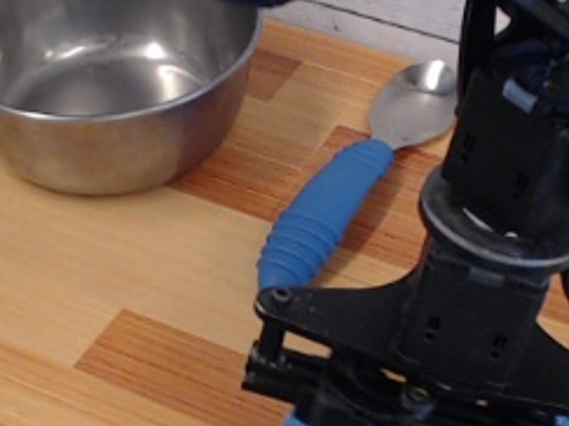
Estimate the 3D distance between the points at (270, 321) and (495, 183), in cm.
7.2
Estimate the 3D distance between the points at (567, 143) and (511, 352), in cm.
6.1
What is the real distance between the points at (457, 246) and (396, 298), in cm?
5.4
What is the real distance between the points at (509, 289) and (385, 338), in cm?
4.0
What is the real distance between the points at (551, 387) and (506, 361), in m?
0.02
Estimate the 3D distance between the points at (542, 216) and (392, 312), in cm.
6.4
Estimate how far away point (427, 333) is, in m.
0.34
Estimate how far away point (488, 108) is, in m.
0.31
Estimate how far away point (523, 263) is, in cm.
31.5
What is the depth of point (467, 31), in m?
0.31
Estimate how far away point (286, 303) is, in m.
0.36
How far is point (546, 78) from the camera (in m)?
0.31
